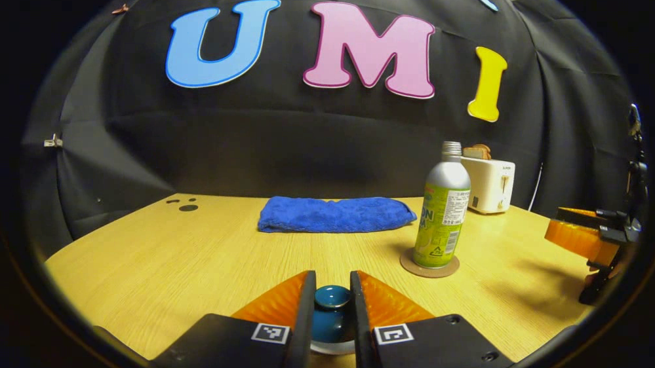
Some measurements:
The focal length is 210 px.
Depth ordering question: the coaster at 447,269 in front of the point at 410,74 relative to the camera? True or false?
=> true
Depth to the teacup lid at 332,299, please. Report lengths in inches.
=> 4.5 in
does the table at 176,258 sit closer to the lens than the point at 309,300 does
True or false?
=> false
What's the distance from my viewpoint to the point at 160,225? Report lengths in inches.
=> 13.3 in
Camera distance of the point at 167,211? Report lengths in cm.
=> 42.0 cm
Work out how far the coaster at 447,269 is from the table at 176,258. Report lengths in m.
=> 0.392 m
